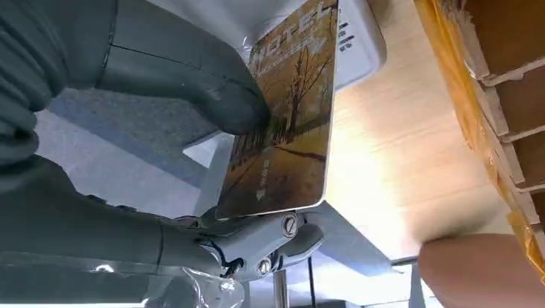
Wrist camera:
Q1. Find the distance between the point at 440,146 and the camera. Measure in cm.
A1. 28.8

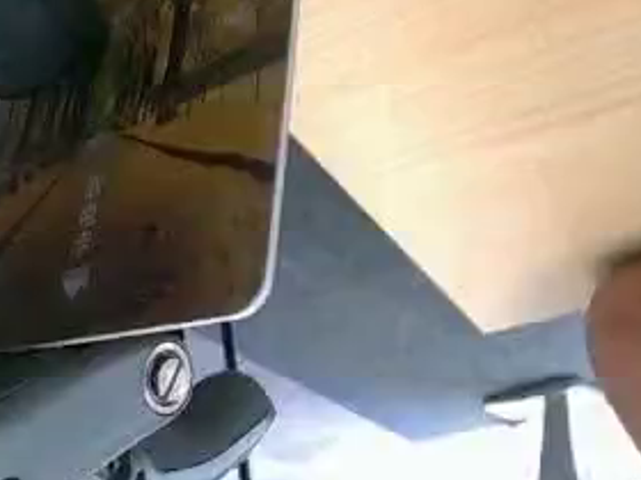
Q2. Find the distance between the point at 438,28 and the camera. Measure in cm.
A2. 33.0

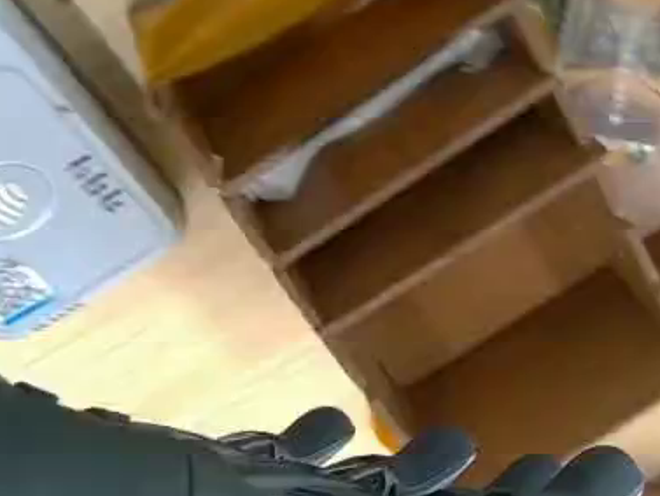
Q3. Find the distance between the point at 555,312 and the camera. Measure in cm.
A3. 29.0

